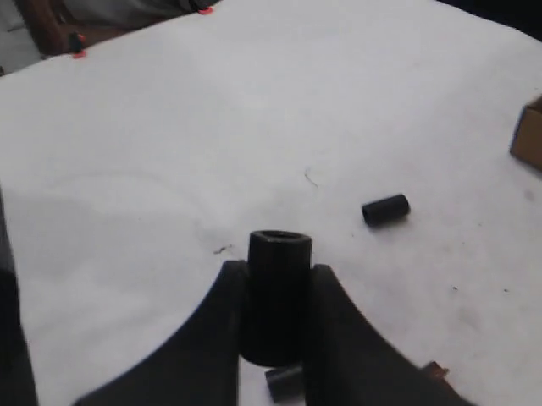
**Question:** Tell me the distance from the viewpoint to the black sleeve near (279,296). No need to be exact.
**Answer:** Looks like 11 cm.

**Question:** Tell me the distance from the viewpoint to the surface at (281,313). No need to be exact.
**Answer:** Looks like 11 cm.

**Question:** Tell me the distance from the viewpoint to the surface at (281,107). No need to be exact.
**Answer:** Looks like 46 cm.

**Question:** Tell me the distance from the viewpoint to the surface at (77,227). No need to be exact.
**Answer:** Looks like 37 cm.

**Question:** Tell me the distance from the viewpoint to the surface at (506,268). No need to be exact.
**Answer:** Looks like 29 cm.

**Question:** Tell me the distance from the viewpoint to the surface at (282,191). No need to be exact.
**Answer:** Looks like 37 cm.

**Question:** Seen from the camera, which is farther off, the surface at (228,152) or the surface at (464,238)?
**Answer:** The surface at (228,152) is further.

